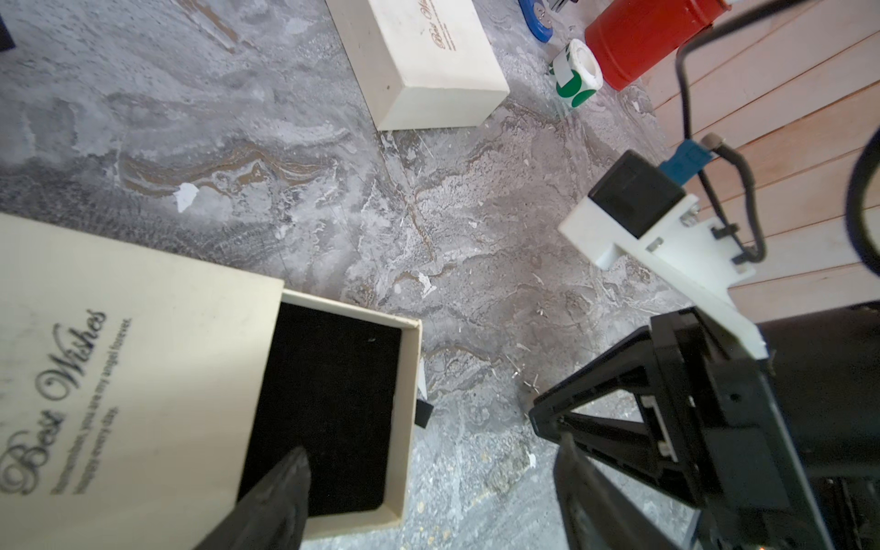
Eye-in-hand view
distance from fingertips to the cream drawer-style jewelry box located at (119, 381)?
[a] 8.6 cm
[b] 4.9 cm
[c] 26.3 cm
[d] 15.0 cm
[a]

